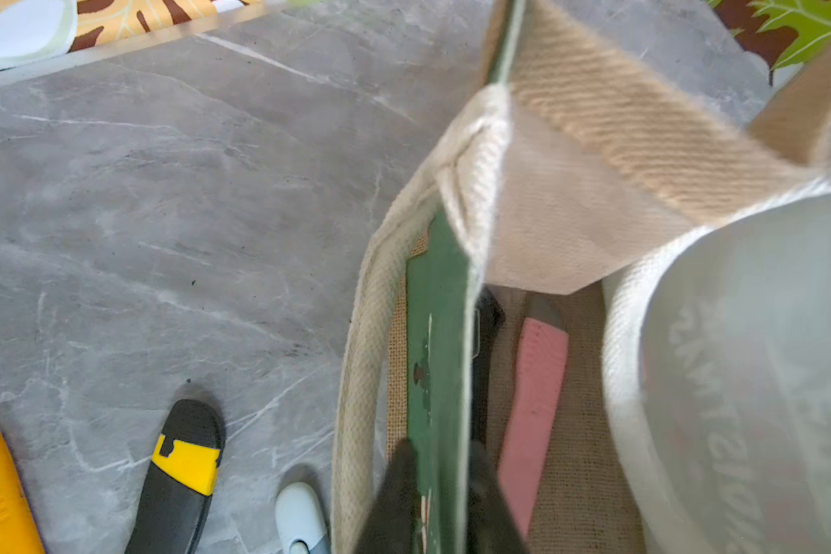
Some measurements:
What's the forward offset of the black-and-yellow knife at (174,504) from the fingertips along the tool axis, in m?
0.093
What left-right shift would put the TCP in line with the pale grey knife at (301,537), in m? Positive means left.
+0.079
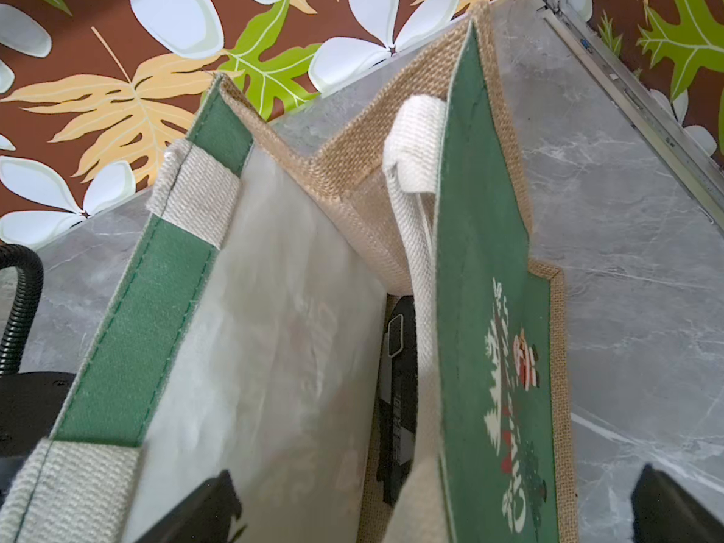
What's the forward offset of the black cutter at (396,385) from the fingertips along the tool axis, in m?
0.197
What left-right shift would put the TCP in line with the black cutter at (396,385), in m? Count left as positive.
+0.024
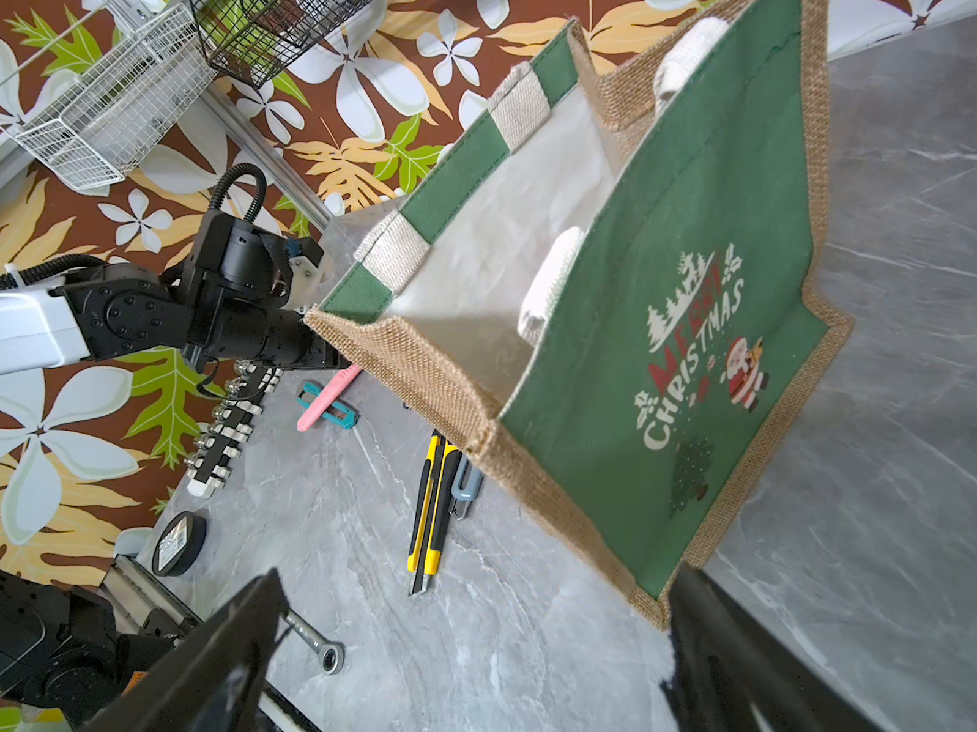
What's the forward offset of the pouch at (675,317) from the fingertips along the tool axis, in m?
0.129
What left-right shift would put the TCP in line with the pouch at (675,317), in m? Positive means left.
-0.101
